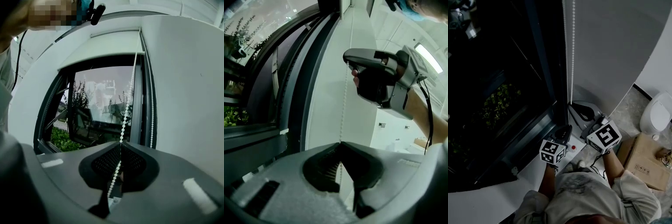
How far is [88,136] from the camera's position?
23.60 inches

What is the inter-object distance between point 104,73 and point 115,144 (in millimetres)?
588

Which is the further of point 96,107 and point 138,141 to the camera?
point 96,107

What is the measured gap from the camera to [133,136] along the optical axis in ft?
0.703

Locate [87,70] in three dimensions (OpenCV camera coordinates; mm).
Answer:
(-253, -411, 590)

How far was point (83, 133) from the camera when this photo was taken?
616 millimetres

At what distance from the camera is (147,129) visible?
17.2cm

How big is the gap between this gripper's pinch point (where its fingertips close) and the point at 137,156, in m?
0.046

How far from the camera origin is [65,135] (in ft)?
2.979

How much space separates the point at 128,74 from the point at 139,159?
0.540 metres

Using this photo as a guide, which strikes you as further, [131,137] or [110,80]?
[110,80]

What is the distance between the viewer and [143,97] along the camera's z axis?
245mm

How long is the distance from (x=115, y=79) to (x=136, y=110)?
1.228ft

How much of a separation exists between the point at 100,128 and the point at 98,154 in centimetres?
51.0

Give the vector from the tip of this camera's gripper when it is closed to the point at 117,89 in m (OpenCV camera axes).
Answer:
(0.030, -0.224, 0.395)

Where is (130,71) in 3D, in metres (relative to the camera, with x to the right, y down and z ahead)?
(0.135, -0.321, 0.458)

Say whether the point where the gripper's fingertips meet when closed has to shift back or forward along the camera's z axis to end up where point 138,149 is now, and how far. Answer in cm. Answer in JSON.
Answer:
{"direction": "back", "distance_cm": 3.7}

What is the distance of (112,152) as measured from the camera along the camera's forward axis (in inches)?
3.33

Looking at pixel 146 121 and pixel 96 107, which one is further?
pixel 96 107

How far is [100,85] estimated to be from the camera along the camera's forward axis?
549 mm

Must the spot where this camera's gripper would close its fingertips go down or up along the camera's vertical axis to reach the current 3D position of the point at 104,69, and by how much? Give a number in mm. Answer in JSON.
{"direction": "up", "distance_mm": 429}

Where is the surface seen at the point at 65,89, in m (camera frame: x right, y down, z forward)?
(-0.467, -0.215, 0.595)

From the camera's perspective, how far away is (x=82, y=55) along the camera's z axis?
0.376 meters

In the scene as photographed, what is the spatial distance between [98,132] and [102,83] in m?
0.422

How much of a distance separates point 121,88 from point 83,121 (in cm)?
44.9
